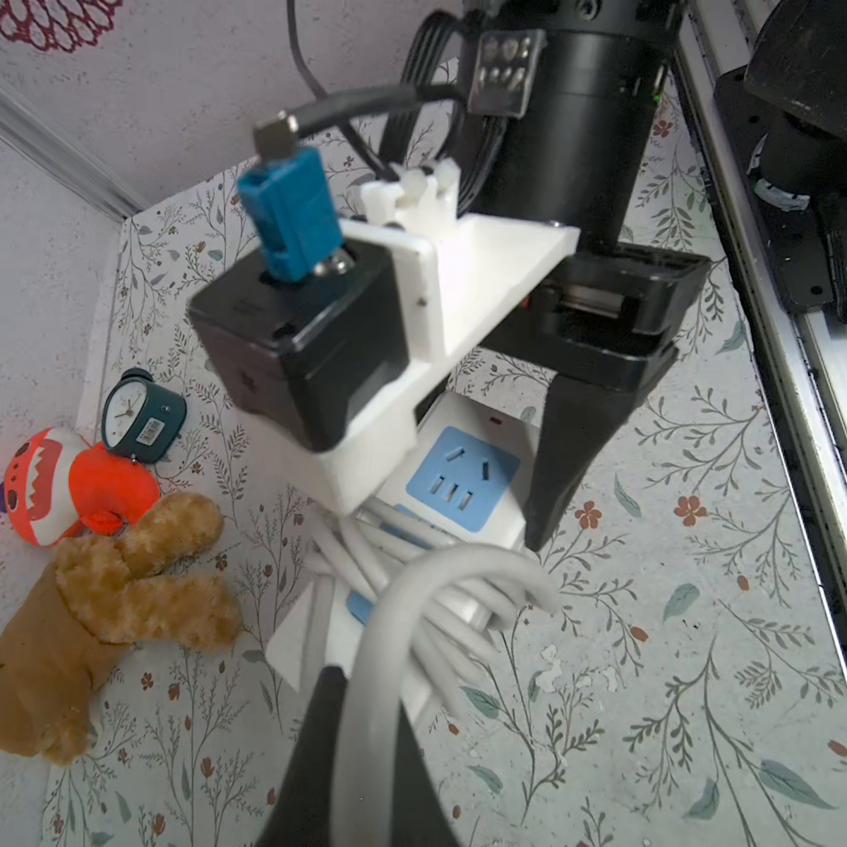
need width of the alarm clock
(Unit: mm) Format: JSON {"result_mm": 94}
Where along the depth axis is the brown plush, counting from the camera, in mm? Format: JSON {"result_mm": 430}
